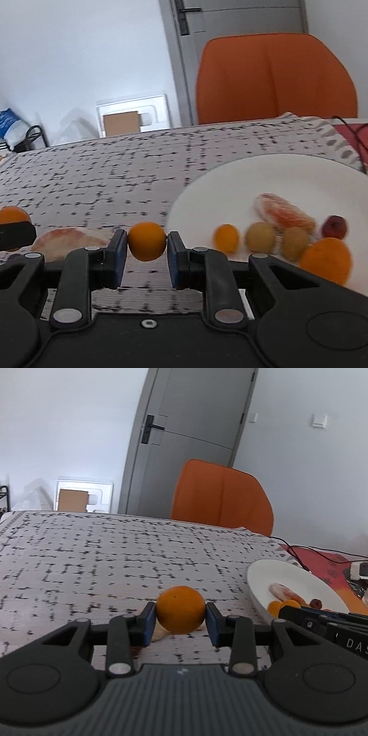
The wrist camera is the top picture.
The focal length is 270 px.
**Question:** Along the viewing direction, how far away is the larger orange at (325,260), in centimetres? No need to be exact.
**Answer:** 16 cm.

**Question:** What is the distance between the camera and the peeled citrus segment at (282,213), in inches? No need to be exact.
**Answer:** 9 in.

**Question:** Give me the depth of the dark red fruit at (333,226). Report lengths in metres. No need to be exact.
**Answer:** 0.20 m.

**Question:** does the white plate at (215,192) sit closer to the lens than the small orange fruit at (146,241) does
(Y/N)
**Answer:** N.

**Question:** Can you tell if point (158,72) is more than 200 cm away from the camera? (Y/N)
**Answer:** N.

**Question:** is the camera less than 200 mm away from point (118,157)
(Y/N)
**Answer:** N.

